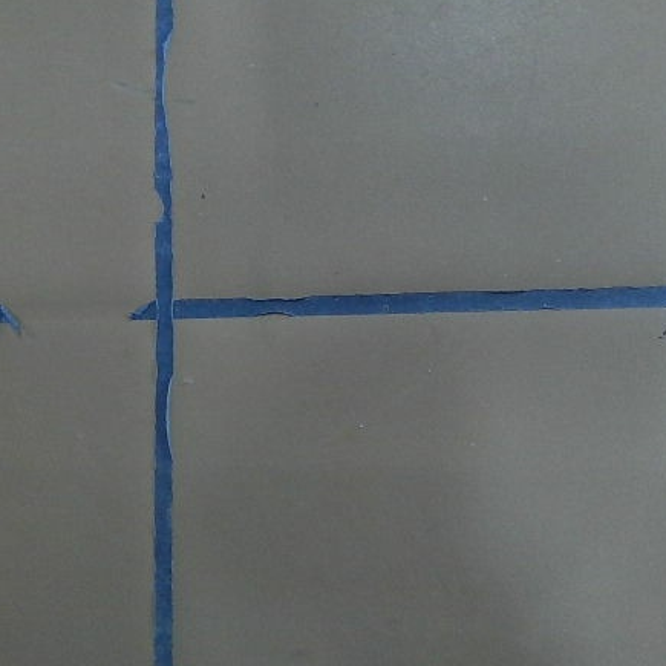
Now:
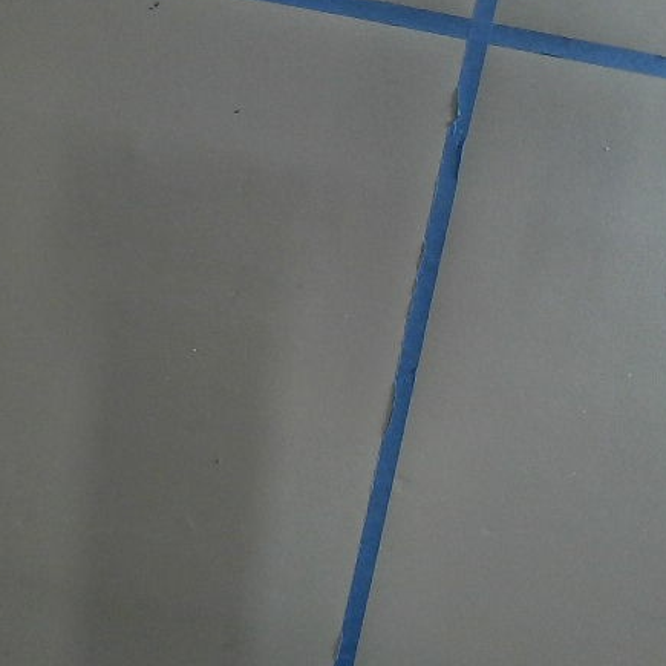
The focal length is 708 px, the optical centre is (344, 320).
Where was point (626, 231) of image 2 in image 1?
out of view
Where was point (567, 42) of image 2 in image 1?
out of view
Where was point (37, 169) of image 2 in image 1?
[565, 525]
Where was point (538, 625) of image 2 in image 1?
out of view
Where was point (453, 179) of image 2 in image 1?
out of view
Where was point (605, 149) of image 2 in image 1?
out of view
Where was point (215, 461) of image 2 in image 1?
out of view
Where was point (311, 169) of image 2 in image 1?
out of view
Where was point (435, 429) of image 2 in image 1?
out of view
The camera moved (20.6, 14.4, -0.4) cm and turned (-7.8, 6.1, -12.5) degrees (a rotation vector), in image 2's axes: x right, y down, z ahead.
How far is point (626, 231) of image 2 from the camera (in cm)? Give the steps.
Match in image 1: out of view, so can't triangulate
Estimated depth ≈ 35.2 cm
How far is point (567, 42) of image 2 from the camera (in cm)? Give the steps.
Match in image 1: out of view, so can't triangulate
Estimated depth ≈ 34.4 cm
